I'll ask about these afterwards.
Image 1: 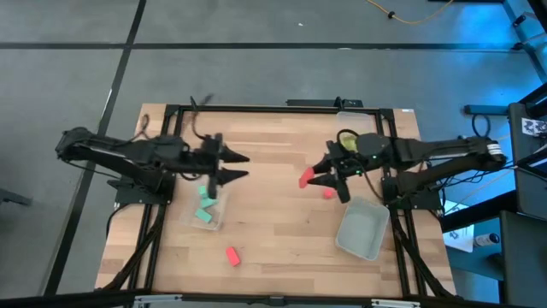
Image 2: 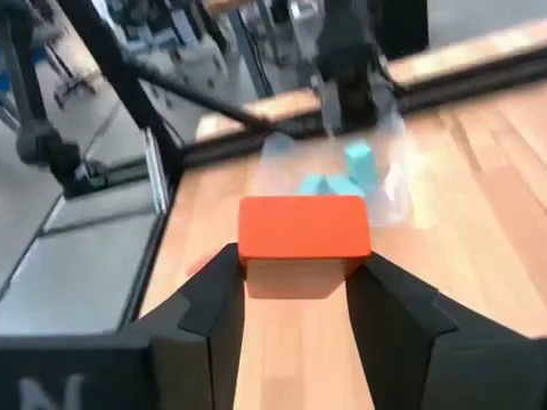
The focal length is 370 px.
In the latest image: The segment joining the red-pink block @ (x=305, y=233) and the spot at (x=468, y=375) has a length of 39 millimeters.
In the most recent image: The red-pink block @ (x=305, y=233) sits 82 millimeters from the camera.
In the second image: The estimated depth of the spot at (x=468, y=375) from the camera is 57 millimeters.
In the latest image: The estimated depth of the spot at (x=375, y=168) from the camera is 518 millimeters.
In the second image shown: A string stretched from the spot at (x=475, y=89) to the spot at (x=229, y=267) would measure 642 millimeters.
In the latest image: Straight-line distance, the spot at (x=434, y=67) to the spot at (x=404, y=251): 418 millimeters.
